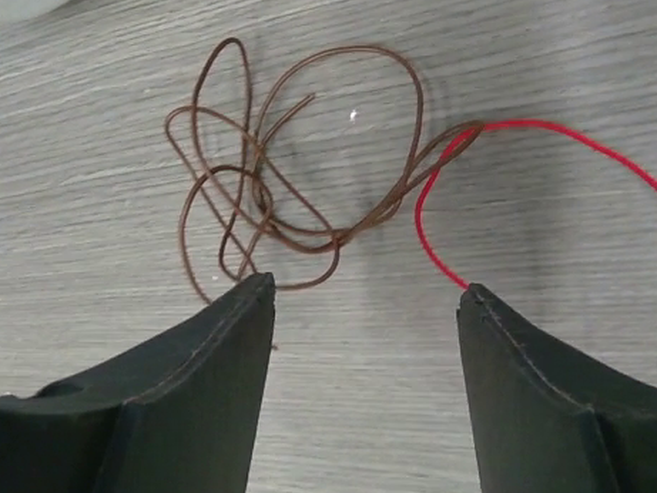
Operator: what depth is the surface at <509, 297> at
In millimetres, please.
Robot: 185
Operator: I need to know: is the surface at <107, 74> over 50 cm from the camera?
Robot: Nope.
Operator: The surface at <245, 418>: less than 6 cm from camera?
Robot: Nope.
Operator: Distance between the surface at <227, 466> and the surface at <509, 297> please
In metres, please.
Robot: 0.113
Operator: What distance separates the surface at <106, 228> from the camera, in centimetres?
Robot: 25.8
